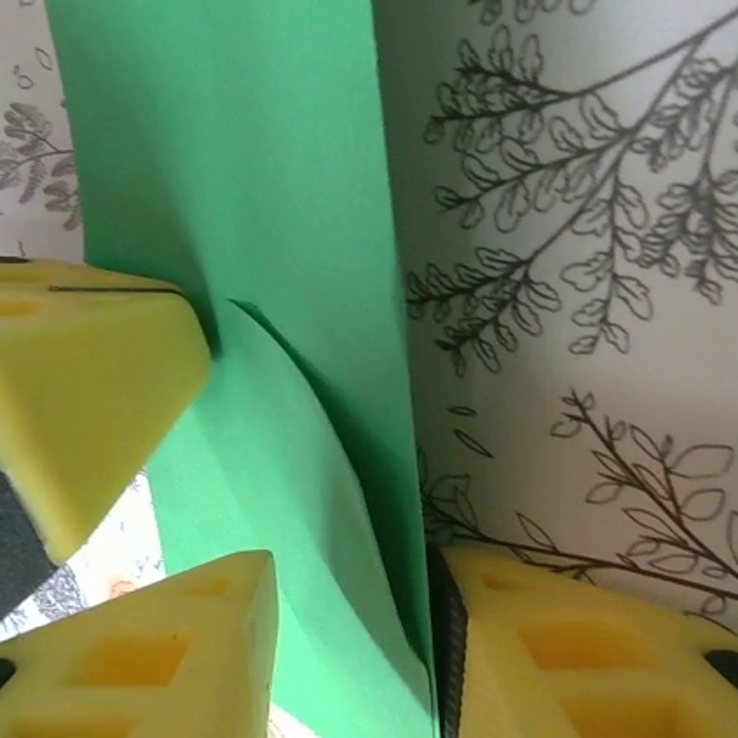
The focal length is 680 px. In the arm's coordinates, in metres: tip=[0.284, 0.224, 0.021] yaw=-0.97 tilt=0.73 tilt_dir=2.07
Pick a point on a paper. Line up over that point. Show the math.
Paper: at (290, 477)
Going straight down, the gripper lands at: (363, 572)
Error right in the picture ≈ -0.017 m
Error up in the picture ≈ 0.007 m
Picture right, in the arm's axes = (cos(yaw), sin(yaw)) = (cos(-0.97), sin(-0.97)) = (0.565, -0.825)
Picture up, in the arm's axes = (-sin(yaw), cos(yaw)) = (0.825, 0.565)
Move = error right · picture right + error up · picture up = -0.017 · (0.565, -0.825) + 0.007 · (0.825, 0.565) = (-0.004, 0.018) m
New position = tip + move = (0.284, 0.224) + (-0.004, 0.018) = (0.280, 0.242) m
Length of the move = √((-0.004)² + 0.018²) = 0.018 m
Lined up before moving (within 0.02 m)? 0.018 < 0.02, so yes
